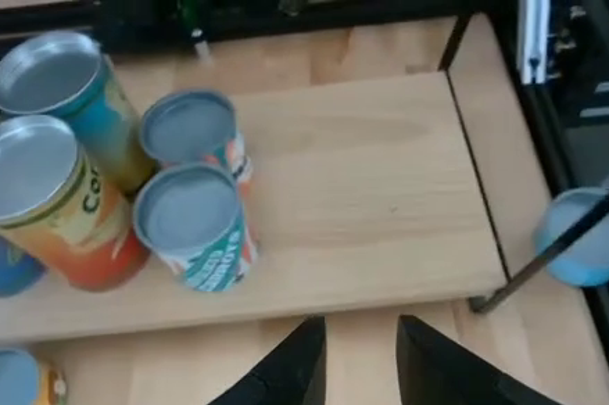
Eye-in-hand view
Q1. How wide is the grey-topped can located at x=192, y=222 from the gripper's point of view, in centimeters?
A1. Around 8.1 cm, I'd say.

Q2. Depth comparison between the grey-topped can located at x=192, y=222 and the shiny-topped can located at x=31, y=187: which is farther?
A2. The grey-topped can is deeper.

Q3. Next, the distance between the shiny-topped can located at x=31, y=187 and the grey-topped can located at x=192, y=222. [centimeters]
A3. About 8.3 cm apart.

